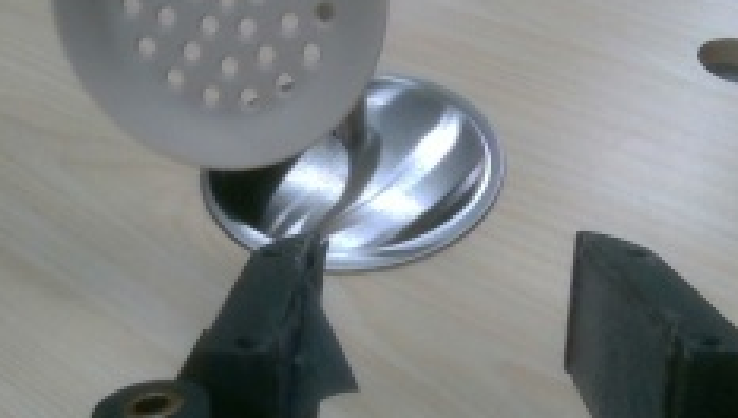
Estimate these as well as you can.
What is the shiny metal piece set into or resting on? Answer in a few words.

A light wooden surface

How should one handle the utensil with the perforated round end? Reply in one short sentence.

Grip it firmly and lift it clear without scraping it against the metal beneath.

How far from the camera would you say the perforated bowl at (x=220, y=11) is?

It's about 9.6 inches away.

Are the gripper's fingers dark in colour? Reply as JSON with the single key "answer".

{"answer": "yes"}

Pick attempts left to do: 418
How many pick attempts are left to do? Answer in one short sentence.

There are 418 pick attempts left to do.

